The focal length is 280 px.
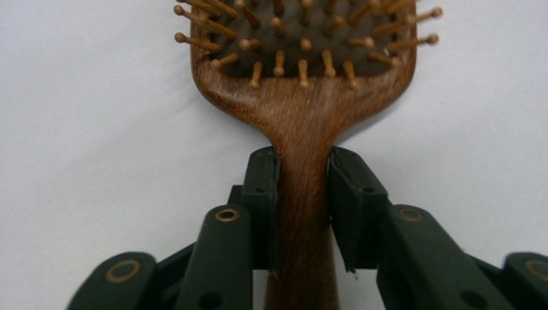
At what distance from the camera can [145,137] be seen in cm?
11.5

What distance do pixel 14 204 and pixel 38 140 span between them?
2.8 cm

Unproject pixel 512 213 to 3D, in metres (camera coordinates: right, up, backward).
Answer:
(0.090, -0.022, -0.105)

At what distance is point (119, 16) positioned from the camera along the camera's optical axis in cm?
12.1

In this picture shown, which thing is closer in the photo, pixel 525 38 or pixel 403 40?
pixel 403 40

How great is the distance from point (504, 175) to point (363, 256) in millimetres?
75

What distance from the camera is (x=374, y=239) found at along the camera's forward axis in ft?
0.238

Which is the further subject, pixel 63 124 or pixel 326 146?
pixel 63 124

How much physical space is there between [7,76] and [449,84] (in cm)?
18.5

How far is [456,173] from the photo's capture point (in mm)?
108

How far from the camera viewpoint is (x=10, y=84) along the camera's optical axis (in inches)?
4.70

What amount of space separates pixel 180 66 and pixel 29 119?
0.223 ft

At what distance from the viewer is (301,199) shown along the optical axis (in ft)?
0.286

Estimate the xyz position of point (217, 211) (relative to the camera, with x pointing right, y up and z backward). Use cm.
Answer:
(-1.4, -1.4, -7.0)

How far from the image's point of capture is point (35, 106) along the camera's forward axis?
0.118m

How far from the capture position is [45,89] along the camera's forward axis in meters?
0.119

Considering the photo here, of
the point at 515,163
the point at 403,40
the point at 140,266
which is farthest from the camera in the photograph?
the point at 515,163

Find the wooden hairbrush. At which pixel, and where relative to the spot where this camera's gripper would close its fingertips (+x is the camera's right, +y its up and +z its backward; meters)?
(304, 129), offset (0.000, 0.015, 0.024)
